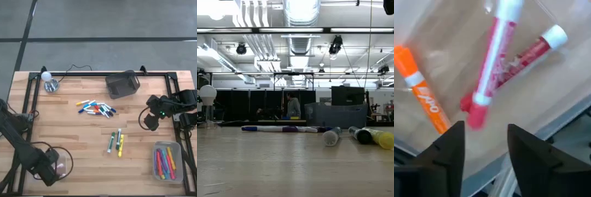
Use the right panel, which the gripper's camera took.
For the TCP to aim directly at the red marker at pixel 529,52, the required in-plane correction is 1.8 inches right and 1.6 inches up.
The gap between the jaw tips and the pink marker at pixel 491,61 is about 2.9 inches.
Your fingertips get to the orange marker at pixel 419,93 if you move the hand 2.4 inches left, 0.1 inches up and 2.8 inches forward.
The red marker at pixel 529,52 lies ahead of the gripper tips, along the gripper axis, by 2.9 inches.
